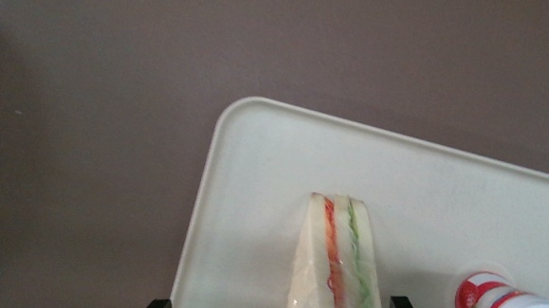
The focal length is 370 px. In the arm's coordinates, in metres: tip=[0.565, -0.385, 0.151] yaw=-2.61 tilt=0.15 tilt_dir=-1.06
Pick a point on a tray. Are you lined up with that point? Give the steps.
Tray: pixel (445, 200)
Where the gripper would land: (290, 228)
Error right in the picture: about 0.131 m
Error up in the picture: about 0.022 m
Picture right, in the arm's axes = (cos(yaw), sin(yaw)) = (cos(-2.61), sin(-2.61)) = (-0.862, -0.507)
Picture up, in the arm's axes = (-sin(yaw), cos(yaw)) = (0.507, -0.862)
Move = error right * picture right + error up * picture up = 0.131 * (-0.862, -0.507) + 0.022 * (0.507, -0.862) = (-0.102, -0.085) m
Goal = tip + move = (0.565, -0.385) + (-0.102, -0.085) = (0.463, -0.470) m
Distance to move = sqrt((-0.102)^2 + (-0.085)^2) = 0.133 m
Lined up (within 0.02 m)? 0.133 >= 0.02, so no
